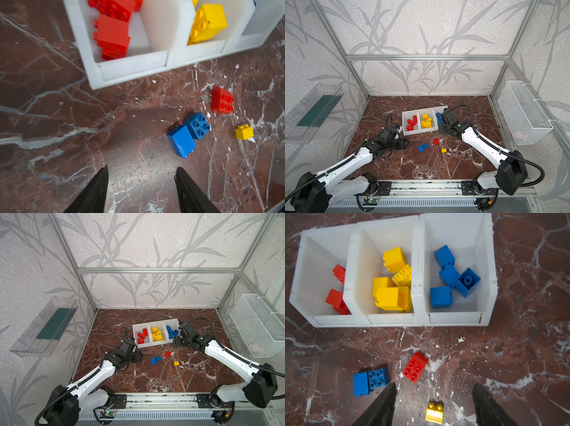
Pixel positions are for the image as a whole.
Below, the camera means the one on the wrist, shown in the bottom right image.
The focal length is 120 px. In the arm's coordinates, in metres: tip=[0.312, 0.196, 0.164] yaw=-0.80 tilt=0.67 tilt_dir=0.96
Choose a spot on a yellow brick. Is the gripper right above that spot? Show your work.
Yellow brick: pixel (434, 413)
Going straight down, the gripper lands at: (443, 360)
Error right in the picture: about -0.017 m
Error up in the picture: about -0.085 m
Picture right, in the arm's axes = (cos(yaw), sin(yaw)) = (cos(-0.80), sin(-0.80)) = (0.697, -0.717)
Picture up, in the arm's axes = (-sin(yaw), cos(yaw)) = (0.717, 0.697)
Move = error right * picture right + error up * picture up = -0.017 * (0.697, -0.717) + (-0.085) * (0.717, 0.697) = (-0.073, -0.047) m
Goal = tip + move = (0.312, 0.196) + (-0.073, -0.047) = (0.239, 0.149) m
Length of the move = sqrt((-0.073)^2 + (-0.047)^2) = 0.087 m
Lined up (within 0.02 m)? 0.087 >= 0.02, so no
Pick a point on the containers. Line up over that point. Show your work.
Containers: pixel (391, 321)
Going straight down, the gripper lands at: (443, 360)
Error right in the picture: about -0.094 m
Error up in the picture: about 0.074 m
Picture right, in the arm's axes = (cos(yaw), sin(yaw)) = (cos(-0.80), sin(-0.80)) = (0.697, -0.717)
Picture up, in the arm's axes = (-sin(yaw), cos(yaw)) = (0.717, 0.697)
Move = error right * picture right + error up * picture up = -0.094 * (0.697, -0.717) + 0.074 * (0.717, 0.697) = (-0.012, 0.119) m
Goal = tip + move = (0.312, 0.196) + (-0.012, 0.119) = (0.300, 0.315) m
Length of the move = sqrt((-0.012)^2 + 0.119^2) = 0.120 m
Lined up before the move (within 0.02 m)? 0.120 >= 0.02, so no
